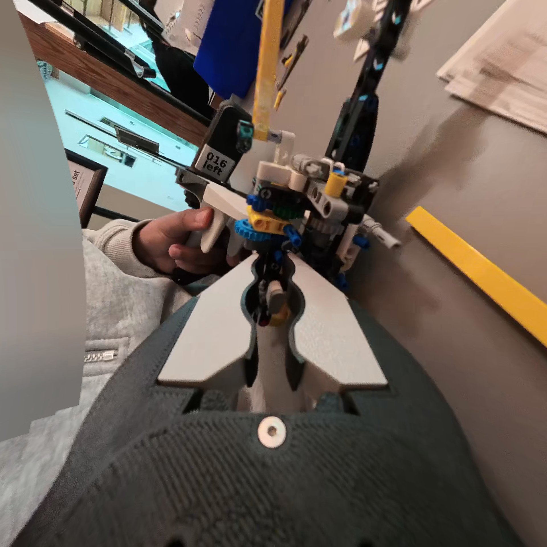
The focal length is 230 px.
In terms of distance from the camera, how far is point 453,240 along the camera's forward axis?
0.091 metres

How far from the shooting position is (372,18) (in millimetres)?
92

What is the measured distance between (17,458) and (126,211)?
423.4 centimetres

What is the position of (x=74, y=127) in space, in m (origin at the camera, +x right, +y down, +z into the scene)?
(-3.476, -2.551, 4.009)

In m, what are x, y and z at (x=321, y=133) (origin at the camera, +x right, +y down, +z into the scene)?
(0.042, -0.124, 0.203)

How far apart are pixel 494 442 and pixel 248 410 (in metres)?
0.149

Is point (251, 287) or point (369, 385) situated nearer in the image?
point (369, 385)

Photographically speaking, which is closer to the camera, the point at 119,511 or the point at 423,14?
the point at 119,511

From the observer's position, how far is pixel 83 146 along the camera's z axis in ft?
12.748

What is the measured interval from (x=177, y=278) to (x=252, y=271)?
0.192m

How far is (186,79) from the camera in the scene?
1648 mm

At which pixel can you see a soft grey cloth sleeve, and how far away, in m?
(118, 296), 0.214 m

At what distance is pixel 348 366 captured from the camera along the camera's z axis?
0.222 ft

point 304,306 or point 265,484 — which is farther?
point 304,306

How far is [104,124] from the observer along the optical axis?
14.914 feet

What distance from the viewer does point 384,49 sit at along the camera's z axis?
9.7cm

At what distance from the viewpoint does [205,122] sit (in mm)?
799

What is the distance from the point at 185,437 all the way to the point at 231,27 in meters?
0.554

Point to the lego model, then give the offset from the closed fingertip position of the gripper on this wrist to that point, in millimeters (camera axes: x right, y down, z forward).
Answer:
(298, 207), offset (13, -20, -33)
